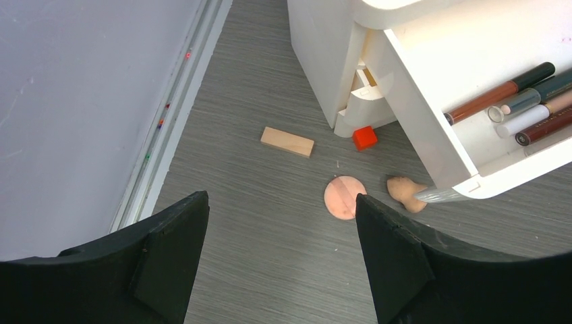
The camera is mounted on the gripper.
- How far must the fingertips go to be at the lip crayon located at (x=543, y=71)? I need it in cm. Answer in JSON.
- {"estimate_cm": 26.8}
